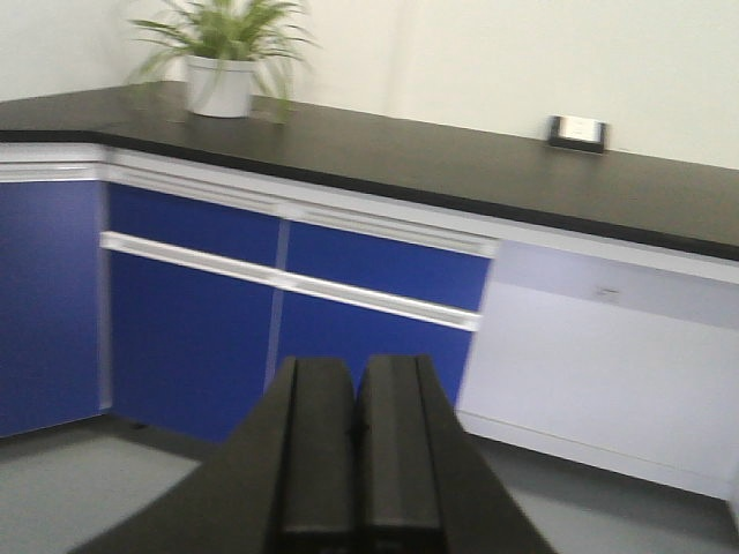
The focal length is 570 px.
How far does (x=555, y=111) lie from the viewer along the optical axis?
1559mm

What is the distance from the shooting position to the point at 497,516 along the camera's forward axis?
0.071 meters

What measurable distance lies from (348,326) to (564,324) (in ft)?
1.914

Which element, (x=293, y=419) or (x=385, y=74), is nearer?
(x=293, y=419)

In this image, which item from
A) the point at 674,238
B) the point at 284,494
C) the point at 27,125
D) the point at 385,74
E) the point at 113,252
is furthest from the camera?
the point at 385,74

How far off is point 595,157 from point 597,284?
32.2cm

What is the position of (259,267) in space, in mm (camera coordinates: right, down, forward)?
(-189, 26, 1127)

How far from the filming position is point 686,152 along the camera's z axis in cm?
151.7

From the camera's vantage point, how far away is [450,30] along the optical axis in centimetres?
155.2

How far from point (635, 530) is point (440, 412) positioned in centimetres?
154.9

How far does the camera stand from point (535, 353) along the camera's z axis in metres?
1.433

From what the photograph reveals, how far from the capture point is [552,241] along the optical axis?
95.1cm

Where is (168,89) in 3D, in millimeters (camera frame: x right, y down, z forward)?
(-526, -464, 1619)

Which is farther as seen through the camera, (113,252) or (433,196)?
(113,252)

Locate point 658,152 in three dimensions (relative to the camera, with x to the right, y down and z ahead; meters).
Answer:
(0.809, -0.269, 1.533)

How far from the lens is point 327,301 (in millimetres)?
1113

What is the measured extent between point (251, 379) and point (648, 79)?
1.234 m

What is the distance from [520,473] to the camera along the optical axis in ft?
4.892

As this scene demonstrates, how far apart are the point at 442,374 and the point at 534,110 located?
0.846m

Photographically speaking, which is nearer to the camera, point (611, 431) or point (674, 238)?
point (674, 238)

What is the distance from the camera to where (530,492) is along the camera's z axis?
4.698 feet

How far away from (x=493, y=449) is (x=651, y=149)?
911 millimetres

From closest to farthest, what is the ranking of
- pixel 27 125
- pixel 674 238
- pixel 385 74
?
1. pixel 674 238
2. pixel 27 125
3. pixel 385 74
